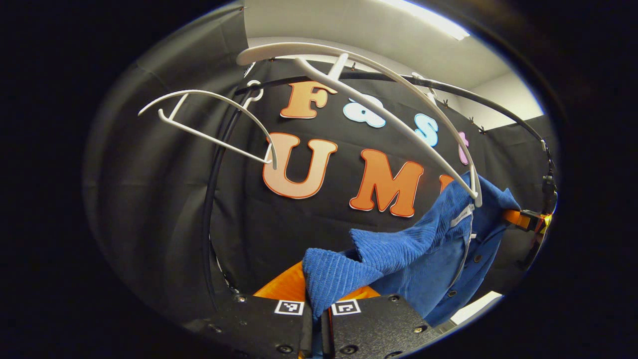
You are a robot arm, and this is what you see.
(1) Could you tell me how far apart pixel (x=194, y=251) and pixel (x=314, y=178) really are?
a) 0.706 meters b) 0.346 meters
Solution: a
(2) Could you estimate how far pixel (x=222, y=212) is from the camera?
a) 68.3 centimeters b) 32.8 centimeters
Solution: a
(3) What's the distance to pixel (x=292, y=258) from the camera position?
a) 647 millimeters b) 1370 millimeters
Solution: a
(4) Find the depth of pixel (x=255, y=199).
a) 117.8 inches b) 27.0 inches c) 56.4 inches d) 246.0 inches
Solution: b
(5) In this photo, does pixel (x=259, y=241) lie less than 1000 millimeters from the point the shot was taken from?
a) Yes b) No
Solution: a
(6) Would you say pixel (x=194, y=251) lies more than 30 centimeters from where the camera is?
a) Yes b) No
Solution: a
